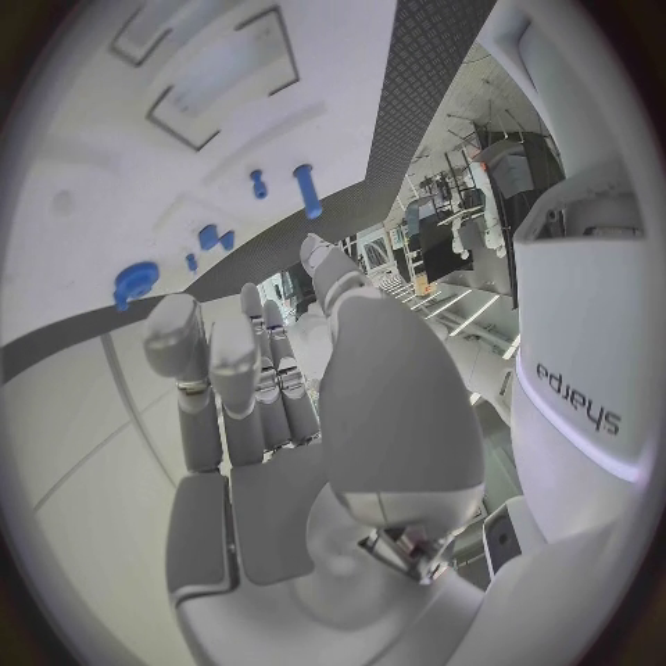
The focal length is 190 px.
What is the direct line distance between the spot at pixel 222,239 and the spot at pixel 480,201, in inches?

111.8 in

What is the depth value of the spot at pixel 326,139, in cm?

13.6 cm

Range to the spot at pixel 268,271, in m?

0.576 m

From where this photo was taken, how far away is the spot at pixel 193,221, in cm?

15.2 cm

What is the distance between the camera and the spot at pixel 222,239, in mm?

207 mm

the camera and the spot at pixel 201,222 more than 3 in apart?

yep

